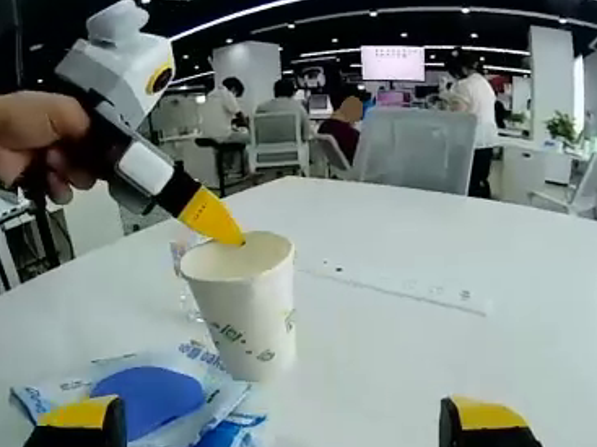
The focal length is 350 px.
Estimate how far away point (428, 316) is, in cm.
40.6
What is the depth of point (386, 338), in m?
0.38
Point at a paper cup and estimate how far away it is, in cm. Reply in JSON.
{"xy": [239, 283], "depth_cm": 18.2}
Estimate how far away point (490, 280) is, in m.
0.47
